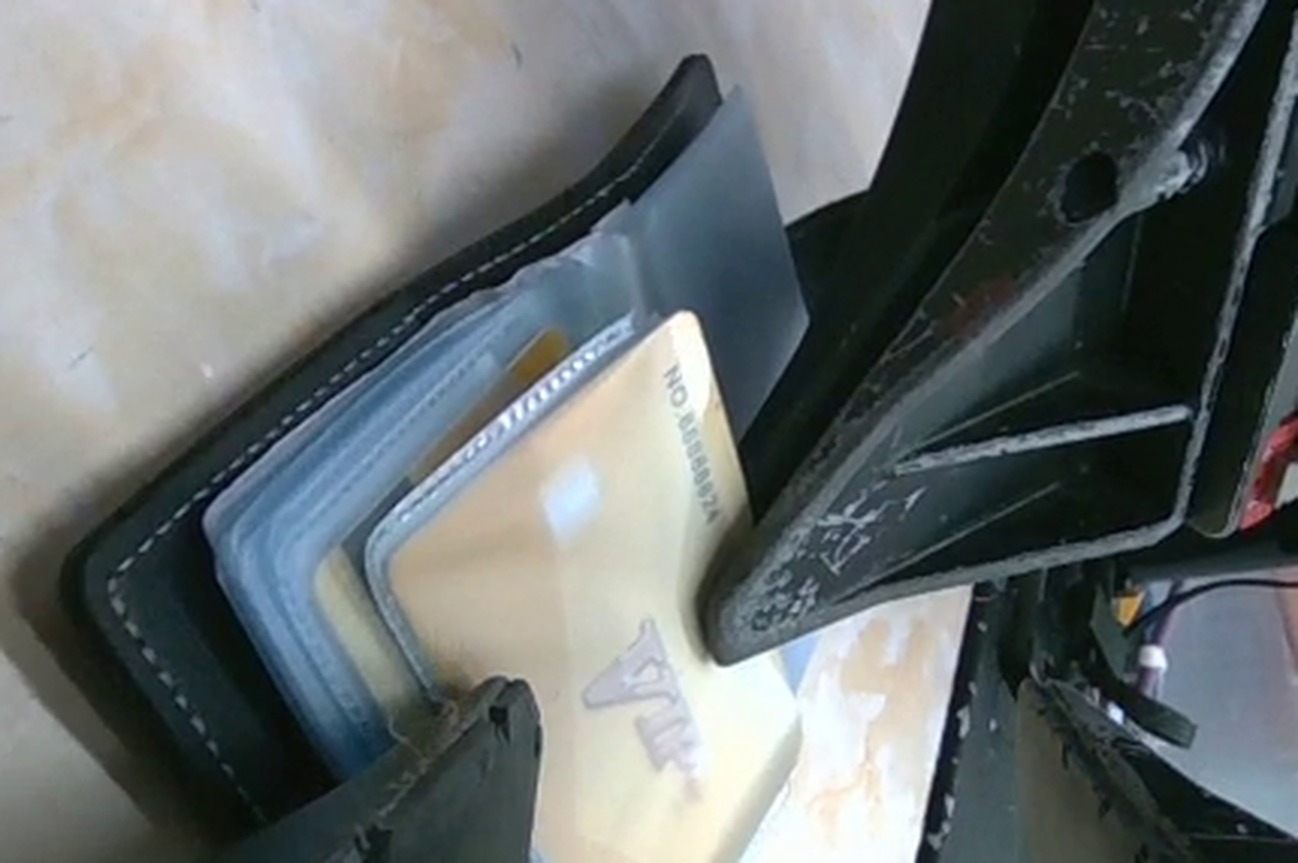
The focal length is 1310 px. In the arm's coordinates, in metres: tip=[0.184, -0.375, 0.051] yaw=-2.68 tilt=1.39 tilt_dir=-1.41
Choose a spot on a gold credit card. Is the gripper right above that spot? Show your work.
Gold credit card: at (602, 632)
Spot straight below the gripper: (575, 734)
Offset right in the image ≈ 0.001 m
Offset up in the image ≈ 0.013 m
Image right, in the arm's axes = (cos(yaw), sin(yaw)) = (cos(-2.68), sin(-2.68)) = (-0.895, -0.445)
Image up, in the arm's axes = (-sin(yaw), cos(yaw)) = (0.445, -0.895)
Move = offset right × image right + offset up × image up = 0.001 × (-0.895, -0.445) + 0.013 × (0.445, -0.895) = (0.005, -0.012) m
New position = tip + move = (0.184, -0.375) + (0.005, -0.012) = (0.189, -0.387) m
Distance to move = √(0.005² + (-0.012)²) = 0.013 m
Lined up (within 0.02 m)? 0.013 < 0.02, so yes
